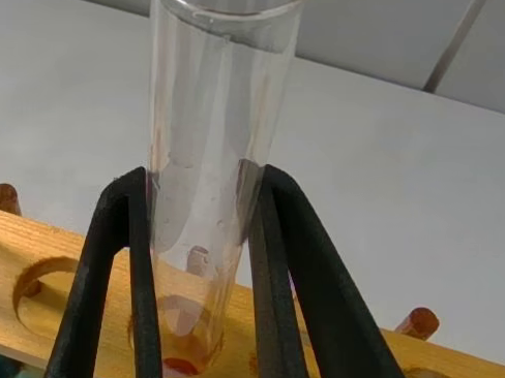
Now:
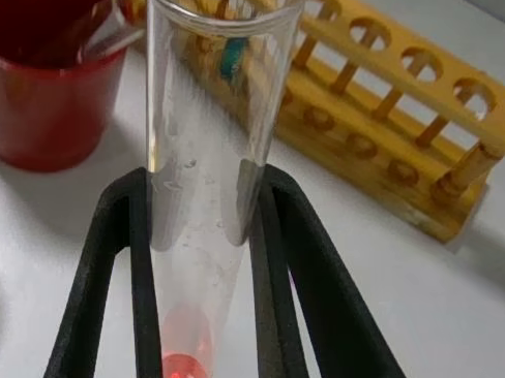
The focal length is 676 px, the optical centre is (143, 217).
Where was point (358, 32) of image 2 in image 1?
hidden
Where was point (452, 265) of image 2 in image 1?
out of view
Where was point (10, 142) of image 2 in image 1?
out of view
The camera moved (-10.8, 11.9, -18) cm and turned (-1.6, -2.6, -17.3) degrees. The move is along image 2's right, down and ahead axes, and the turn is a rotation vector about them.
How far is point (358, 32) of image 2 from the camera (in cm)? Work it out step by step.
In image 1: hidden, so can't triangulate
Depth ≈ 42.2 cm
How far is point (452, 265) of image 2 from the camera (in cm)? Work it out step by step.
In image 1: out of view, so can't triangulate
Depth ≈ 38.5 cm
